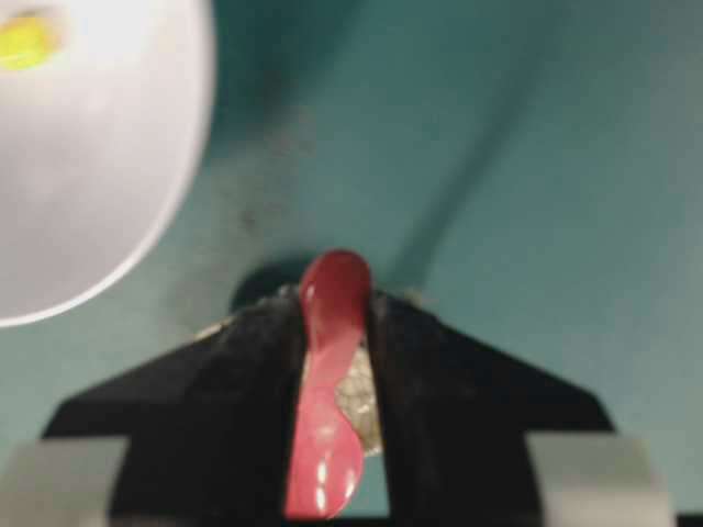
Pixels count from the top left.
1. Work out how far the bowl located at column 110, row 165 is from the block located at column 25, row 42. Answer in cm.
4.5
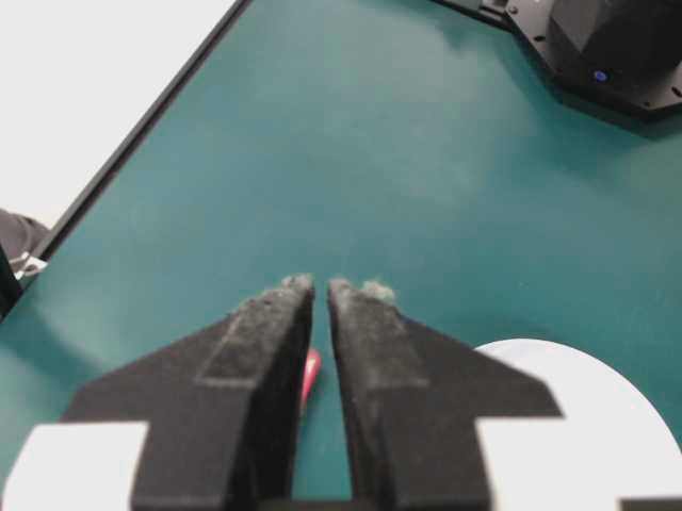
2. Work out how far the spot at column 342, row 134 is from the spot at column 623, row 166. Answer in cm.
22.2
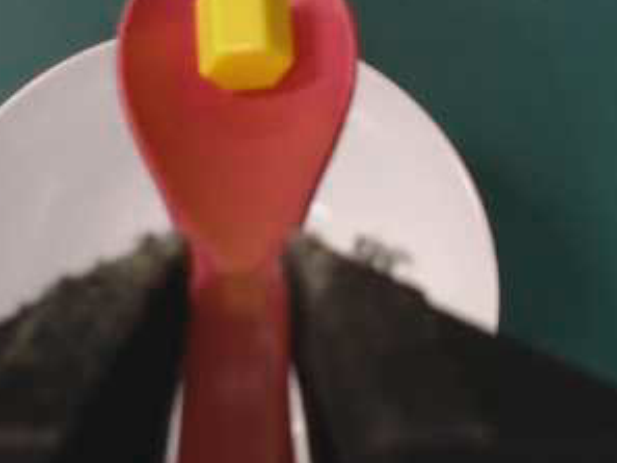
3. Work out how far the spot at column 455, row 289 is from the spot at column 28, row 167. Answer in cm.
11.8
